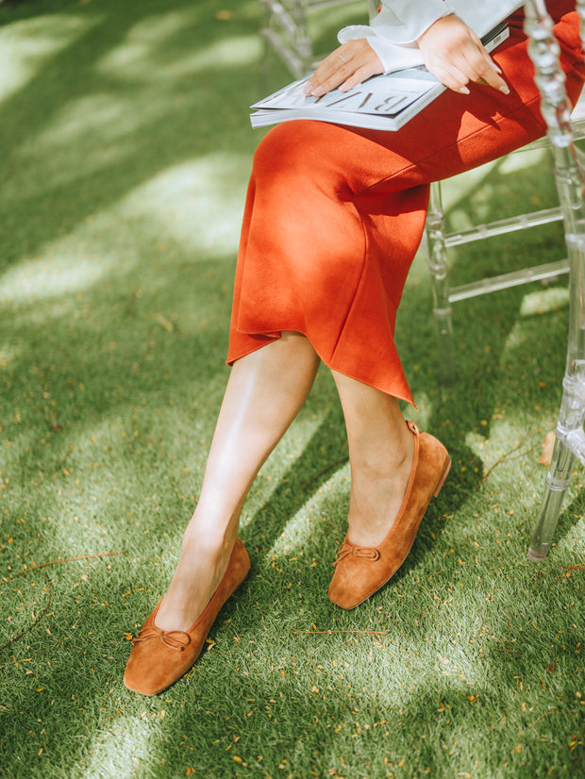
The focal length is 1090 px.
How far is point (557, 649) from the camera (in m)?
1.191
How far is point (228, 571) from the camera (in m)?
1.279
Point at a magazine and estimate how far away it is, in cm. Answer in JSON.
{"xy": [363, 97], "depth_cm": 114.8}
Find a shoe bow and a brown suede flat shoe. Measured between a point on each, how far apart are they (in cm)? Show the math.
Shoe bow: at (165, 638), depth ~ 122.7 cm
Brown suede flat shoe: at (401, 533), depth ~ 128.3 cm
Difference across the image ~ 29.2 cm
Depth difference = 128.3 - 122.7 = 5.6 cm
Total distance = sqrt(difference across the image**2 + depth difference**2) = sqrt(29.2**2 + 5.6**2) = 29.7 cm
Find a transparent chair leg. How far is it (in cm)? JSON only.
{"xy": [440, 284], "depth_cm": 147.3}
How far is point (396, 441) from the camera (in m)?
1.255
